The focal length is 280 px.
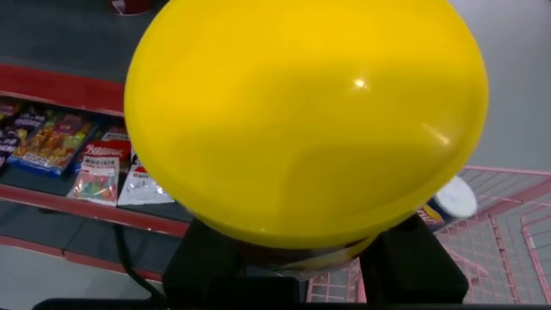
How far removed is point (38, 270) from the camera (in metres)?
1.058

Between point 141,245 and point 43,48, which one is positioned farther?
point 141,245

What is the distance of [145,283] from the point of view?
994 millimetres

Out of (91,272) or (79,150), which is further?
(91,272)

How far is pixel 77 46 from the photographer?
1.213 feet

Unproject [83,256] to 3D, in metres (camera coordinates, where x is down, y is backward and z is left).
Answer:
(0.355, -1.013, 0.679)

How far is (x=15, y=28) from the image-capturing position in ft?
1.307

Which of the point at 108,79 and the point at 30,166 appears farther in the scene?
the point at 30,166

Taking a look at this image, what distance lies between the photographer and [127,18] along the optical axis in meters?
0.422

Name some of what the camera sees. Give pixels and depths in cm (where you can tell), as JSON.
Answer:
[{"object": "spare blue can", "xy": [452, 200], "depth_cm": 38.2}, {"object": "pink wire cart", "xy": [509, 233]}]

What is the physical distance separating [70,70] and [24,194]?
571 millimetres

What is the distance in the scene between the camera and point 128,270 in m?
0.991

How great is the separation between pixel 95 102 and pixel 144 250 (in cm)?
83.5

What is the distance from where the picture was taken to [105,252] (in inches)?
39.95

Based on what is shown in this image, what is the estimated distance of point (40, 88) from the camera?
0.345 m

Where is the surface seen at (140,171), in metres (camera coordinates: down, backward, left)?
(0.037, -0.706, 0.332)

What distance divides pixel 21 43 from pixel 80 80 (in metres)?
0.126

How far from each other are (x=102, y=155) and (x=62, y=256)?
23.34 inches
